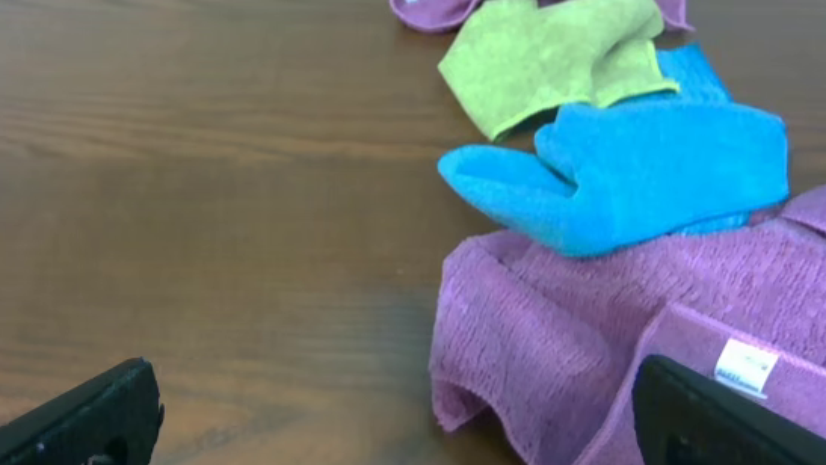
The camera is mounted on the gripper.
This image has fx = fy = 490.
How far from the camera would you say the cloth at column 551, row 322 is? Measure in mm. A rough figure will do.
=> ~254 mm
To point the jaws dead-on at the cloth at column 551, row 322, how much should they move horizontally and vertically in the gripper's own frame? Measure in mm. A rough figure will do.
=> right 84 mm, down 85 mm
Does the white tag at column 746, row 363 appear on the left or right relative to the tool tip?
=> right
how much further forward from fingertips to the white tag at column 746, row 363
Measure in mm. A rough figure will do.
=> ~118 mm
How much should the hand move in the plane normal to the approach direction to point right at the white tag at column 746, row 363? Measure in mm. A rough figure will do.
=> right 177 mm, down 96 mm
